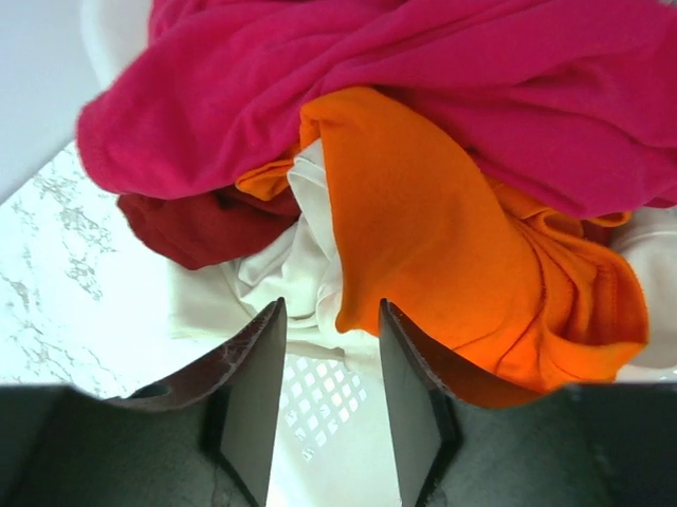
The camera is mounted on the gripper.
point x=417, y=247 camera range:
16.4 centimeters.
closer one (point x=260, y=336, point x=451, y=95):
Point x=260, y=336.
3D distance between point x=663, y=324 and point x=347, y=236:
16.4 centimeters.
